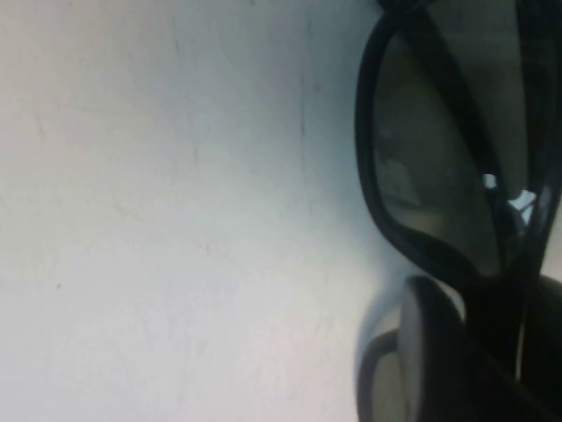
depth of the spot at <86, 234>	13.3 centimetres
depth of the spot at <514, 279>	12.2 centimetres
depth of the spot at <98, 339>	14.3 centimetres
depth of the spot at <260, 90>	12.1 centimetres
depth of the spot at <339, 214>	13.0 centimetres
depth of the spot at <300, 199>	12.9 centimetres
